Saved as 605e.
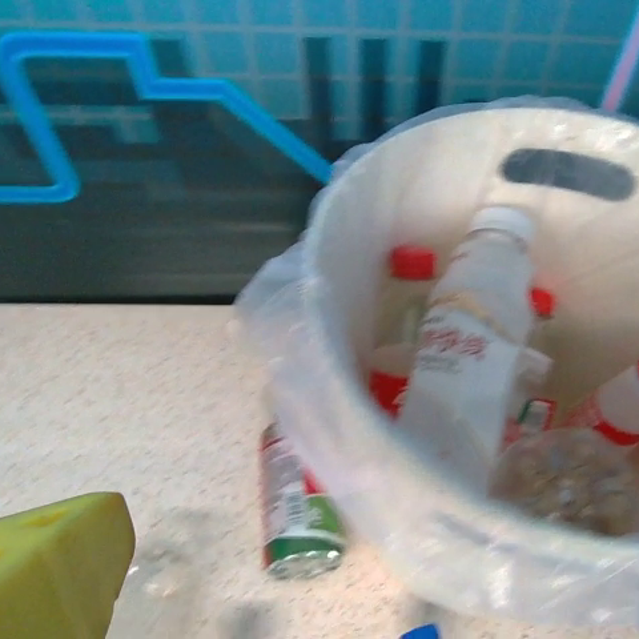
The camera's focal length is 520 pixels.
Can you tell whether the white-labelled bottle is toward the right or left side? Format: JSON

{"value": "right"}

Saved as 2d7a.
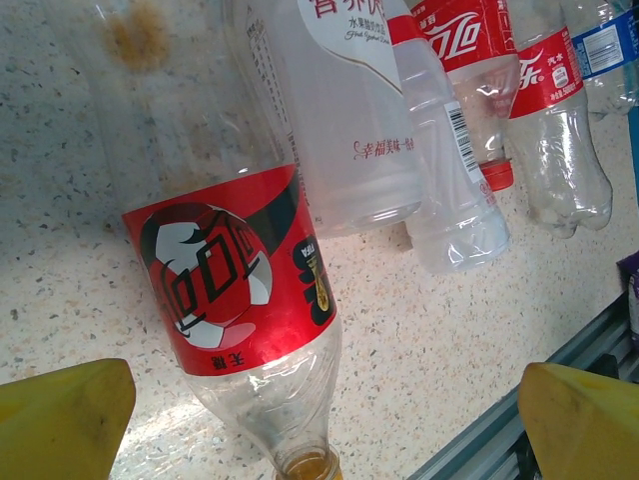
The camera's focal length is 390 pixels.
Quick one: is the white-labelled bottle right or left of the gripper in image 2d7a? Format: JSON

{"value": "right"}

